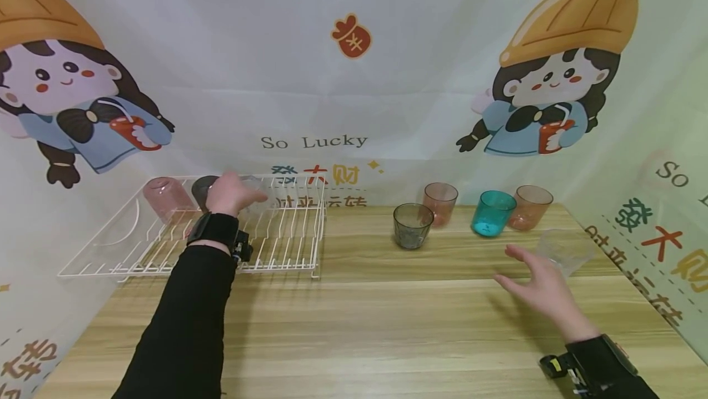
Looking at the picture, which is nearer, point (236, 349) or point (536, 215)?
point (236, 349)

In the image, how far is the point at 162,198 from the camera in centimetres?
63.5

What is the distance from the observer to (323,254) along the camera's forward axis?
0.624 meters

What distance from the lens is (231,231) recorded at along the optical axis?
421 mm

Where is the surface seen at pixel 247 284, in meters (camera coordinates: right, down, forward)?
(-0.208, 0.185, 0.571)

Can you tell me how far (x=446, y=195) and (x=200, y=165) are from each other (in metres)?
0.571

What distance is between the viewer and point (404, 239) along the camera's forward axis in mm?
608

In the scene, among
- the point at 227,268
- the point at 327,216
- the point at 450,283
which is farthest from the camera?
the point at 327,216

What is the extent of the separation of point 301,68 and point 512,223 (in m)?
0.609

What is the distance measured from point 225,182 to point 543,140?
63.2cm

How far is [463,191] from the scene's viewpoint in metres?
0.713

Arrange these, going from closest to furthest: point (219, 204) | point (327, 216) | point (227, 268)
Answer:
point (227, 268) → point (219, 204) → point (327, 216)

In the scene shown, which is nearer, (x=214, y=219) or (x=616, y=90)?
(x=214, y=219)

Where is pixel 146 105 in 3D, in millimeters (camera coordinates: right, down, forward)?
(-386, -196, 547)

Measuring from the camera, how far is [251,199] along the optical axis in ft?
1.712

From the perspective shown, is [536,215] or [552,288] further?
[536,215]

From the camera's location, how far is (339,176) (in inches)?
26.69

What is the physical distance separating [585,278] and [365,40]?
609 millimetres

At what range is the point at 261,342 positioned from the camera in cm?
47.8

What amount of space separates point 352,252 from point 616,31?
24.56 inches

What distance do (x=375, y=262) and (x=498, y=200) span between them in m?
0.309

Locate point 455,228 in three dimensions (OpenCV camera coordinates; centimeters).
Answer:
(24.1, 7.7, 67.1)

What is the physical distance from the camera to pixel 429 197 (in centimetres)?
64.3
